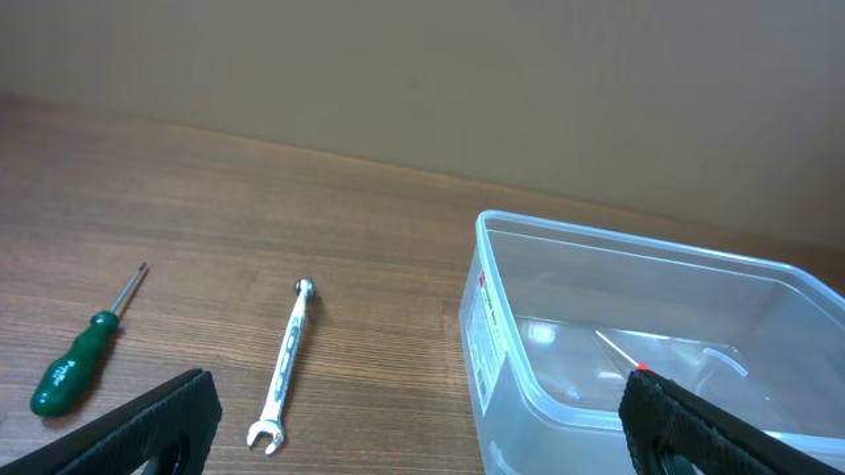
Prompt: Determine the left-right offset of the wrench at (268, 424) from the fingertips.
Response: 3.5 inches left.

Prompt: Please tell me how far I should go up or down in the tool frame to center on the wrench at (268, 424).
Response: 5.2 inches down.

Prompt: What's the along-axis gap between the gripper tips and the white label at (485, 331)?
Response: 5.8 inches.

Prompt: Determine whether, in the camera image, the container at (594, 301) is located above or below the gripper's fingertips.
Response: Above.

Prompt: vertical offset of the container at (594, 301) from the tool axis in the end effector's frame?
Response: 5.7 inches down.

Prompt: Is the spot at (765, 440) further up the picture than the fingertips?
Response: No.

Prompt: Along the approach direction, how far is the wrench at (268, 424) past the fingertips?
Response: 4.1 inches.

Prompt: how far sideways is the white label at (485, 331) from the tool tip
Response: 1.5 inches right.

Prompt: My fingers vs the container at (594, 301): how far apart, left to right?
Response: 6.0 inches right.

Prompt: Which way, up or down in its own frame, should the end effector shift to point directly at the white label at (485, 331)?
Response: Down.

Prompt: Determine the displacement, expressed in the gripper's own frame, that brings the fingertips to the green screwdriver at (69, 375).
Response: 7.9 inches left, 4.0 inches down and 4.3 inches forward.

